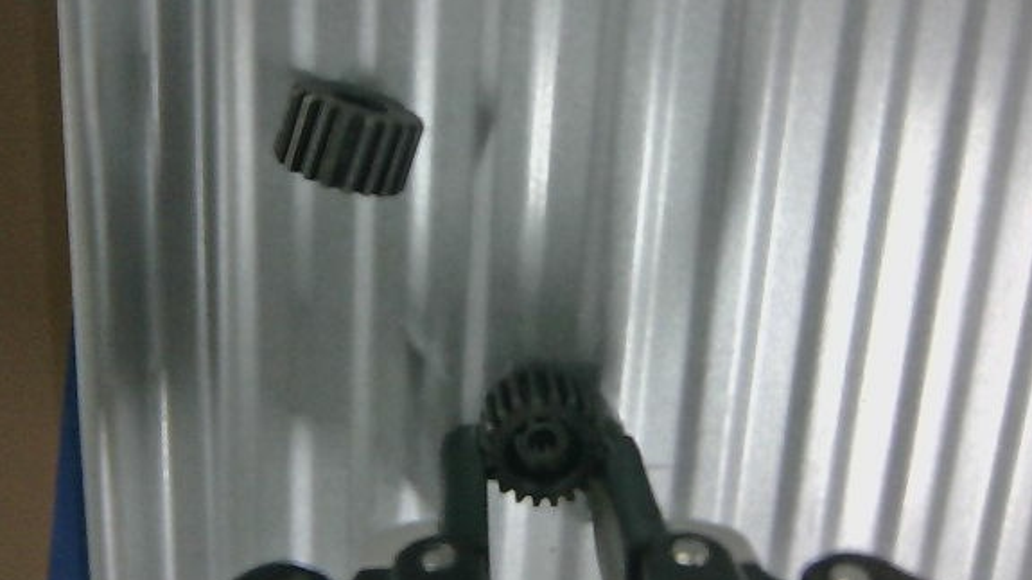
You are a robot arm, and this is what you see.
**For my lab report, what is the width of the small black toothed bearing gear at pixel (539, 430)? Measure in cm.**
2.2

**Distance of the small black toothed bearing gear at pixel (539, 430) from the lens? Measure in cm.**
14.6

